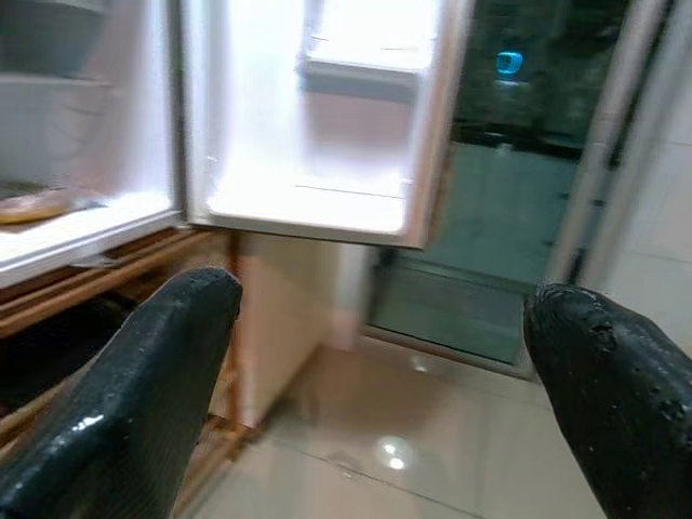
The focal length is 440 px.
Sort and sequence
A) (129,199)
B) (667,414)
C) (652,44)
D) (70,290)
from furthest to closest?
(652,44)
(129,199)
(70,290)
(667,414)

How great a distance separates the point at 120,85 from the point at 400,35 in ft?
1.477

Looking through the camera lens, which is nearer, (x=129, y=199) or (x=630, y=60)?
(x=129, y=199)

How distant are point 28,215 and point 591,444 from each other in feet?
2.321

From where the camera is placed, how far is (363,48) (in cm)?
59.2

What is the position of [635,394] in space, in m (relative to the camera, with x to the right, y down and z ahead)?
(0.043, 0.021, 0.065)

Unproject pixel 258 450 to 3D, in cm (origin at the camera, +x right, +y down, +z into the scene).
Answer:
(-20.9, 46.8, 104.3)

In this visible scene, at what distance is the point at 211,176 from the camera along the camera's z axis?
652 mm

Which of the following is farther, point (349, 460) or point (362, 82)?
point (349, 460)

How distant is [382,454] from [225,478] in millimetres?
365

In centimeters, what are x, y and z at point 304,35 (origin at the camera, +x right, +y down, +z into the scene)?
(-5.8, -29.9, 59.6)

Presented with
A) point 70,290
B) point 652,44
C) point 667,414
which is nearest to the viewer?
point 667,414

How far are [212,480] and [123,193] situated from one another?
2.126ft

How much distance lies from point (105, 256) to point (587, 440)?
2.196ft

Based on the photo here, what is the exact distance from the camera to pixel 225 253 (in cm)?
84.7

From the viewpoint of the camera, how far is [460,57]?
0.591m

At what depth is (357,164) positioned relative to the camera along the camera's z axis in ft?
2.182

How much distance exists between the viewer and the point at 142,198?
706 mm

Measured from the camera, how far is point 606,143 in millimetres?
1029

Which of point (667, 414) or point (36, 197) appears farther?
point (36, 197)

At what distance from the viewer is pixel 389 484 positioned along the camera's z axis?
98.2 centimetres

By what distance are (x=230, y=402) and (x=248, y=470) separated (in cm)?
15.8

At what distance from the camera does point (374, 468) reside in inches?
40.05
